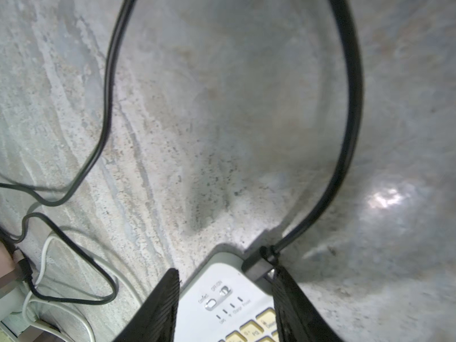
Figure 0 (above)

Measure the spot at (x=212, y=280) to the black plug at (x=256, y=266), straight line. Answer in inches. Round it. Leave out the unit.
1
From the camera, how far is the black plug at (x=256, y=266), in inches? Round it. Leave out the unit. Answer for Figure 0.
4
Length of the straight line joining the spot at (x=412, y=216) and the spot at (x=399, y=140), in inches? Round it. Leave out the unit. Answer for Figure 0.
1
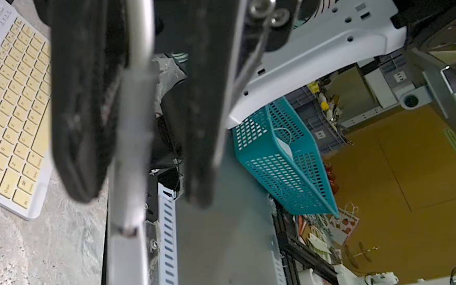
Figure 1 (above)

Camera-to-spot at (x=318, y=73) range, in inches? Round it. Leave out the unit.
17
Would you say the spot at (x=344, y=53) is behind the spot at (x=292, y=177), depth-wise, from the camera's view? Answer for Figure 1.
No
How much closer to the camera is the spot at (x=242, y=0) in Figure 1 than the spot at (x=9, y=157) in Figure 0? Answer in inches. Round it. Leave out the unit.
3
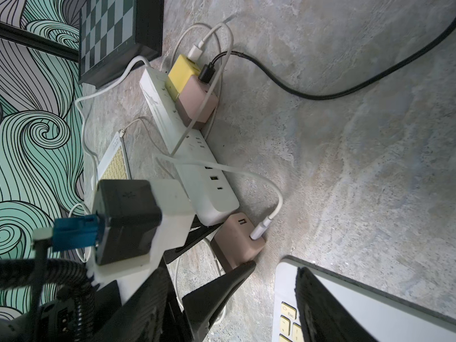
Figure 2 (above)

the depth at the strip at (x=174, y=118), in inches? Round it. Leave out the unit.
9
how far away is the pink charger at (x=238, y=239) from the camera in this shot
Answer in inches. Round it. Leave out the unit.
7
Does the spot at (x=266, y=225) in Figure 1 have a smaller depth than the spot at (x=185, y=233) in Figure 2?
No
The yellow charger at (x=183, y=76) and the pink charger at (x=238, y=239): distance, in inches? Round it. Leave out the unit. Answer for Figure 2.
7
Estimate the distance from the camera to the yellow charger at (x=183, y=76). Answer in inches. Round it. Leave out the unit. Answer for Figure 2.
9
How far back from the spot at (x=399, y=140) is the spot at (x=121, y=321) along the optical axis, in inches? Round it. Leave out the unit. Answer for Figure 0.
4
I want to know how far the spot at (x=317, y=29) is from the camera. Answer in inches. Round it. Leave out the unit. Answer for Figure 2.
6
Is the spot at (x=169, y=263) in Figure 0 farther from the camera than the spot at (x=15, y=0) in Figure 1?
No
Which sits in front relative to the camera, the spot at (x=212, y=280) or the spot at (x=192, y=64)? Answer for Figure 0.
spot at (x=192, y=64)
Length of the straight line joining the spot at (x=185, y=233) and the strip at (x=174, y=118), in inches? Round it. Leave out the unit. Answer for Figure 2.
6
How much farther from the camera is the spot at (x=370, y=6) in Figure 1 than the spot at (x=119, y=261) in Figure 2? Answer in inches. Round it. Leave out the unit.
12
